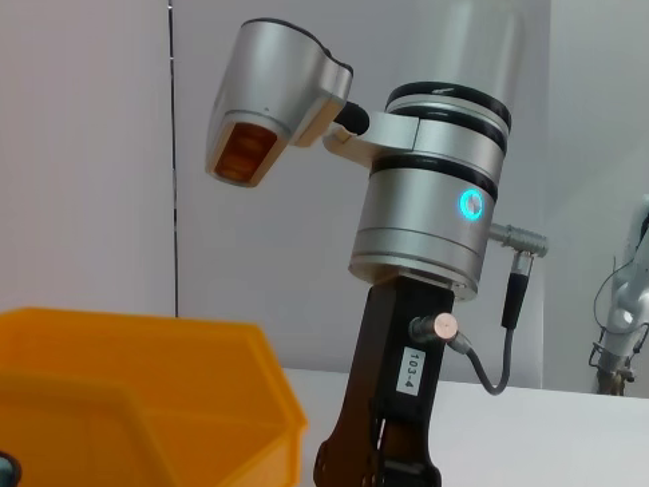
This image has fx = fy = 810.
what's the real distance the bin near x=111, y=402 to the spot at x=75, y=154
Measure in centimetres. Tell me briefly.
Around 39.7 cm, point to point.
Compute the depth difference, the spot at x=252, y=301 minus the spot at x=228, y=454. Measure in centimetres. Tell me briefly.
39.1 cm farther.
Figure out whether the bin near x=111, y=402 or the spot at x=608, y=379 is nearer the camera. Tell me briefly.
Closer: the bin near x=111, y=402
Give me the depth of the spot at x=75, y=154. Measure in centimetres. Tell me briefly.
74.3 cm.
What's the straight distance from the spot at x=367, y=91 over to the spot at x=621, y=153? Measure in centimetres. Tell me briefly.
Estimated: 181.5 cm.
Estimate how far from the lens the spot at x=88, y=43 is. Measure in centimetres. Tell me briefly.
The spot at x=88, y=43 sits about 75.3 cm away.
How far into the scene is the spot at x=621, y=153, counting from the camera? Measure in centimetres. Tell me briefly.
Looks like 244.3 cm.
Depth of the spot at x=367, y=91 from the viewer? Measure in centimetres. Tell me briefly.
It's roughly 84.5 cm from the lens.
